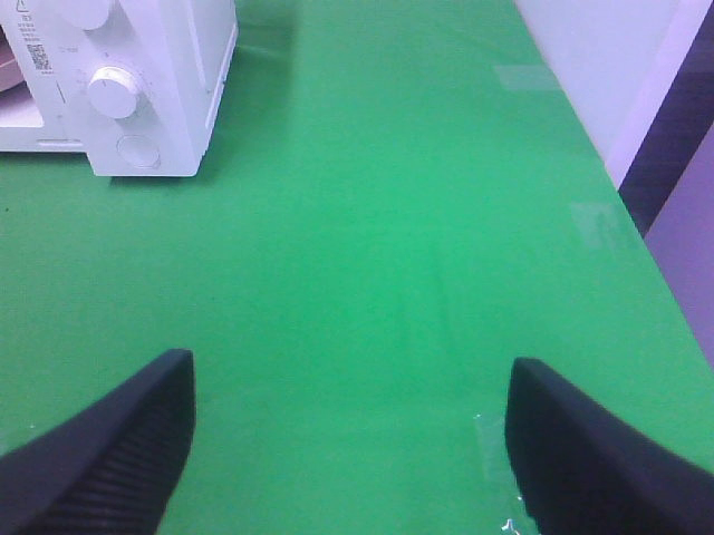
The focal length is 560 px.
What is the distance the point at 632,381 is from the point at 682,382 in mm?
36

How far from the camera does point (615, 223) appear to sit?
507mm

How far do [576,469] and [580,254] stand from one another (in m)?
0.417

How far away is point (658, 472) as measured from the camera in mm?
78

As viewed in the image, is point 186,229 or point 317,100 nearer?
point 186,229

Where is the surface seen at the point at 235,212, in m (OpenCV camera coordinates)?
(-0.110, -0.031, 0.502)

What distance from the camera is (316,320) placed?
1.392 feet

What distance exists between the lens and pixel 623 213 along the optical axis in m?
0.517

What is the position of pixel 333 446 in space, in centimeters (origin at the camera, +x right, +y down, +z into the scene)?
(-1.6, 12.8, 35.8)

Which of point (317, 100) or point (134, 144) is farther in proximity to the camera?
point (317, 100)

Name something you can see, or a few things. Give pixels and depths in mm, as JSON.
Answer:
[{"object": "microwave", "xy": [146, 84], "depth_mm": 439}]

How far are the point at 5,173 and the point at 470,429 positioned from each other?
0.476 meters

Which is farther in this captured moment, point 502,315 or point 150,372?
point 502,315

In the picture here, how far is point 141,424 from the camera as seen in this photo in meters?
0.088

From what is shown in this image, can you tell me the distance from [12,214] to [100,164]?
0.088 meters

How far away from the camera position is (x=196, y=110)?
1.635ft

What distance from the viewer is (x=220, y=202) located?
20.12 inches

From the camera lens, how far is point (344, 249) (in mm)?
476
